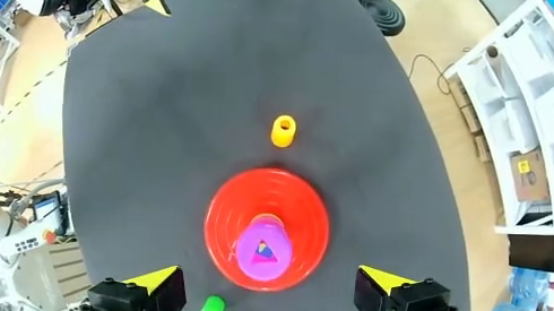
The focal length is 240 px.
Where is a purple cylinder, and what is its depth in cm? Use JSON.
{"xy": [262, 244], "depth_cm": 12.7}
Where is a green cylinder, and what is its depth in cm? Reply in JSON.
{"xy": [215, 304], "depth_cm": 30.0}
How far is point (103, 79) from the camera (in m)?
0.346
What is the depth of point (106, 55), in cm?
35.1
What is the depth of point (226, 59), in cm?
35.7
